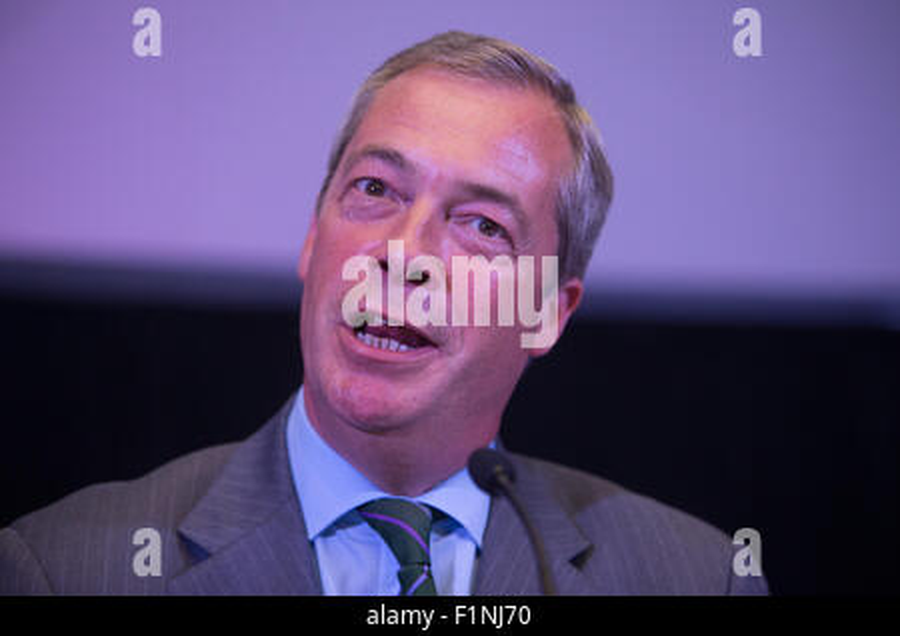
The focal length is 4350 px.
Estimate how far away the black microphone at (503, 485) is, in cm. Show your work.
Opposite edges: (471, 454), (556, 593)
Real size across the view: about 8.2 cm
Size in pixels = sqrt((556 - 471)^2 + (593 - 454)^2) = 163 px
Depth = focal length * real size / size in pixels = 4350 * 8.2 / 163 = 218.8 cm
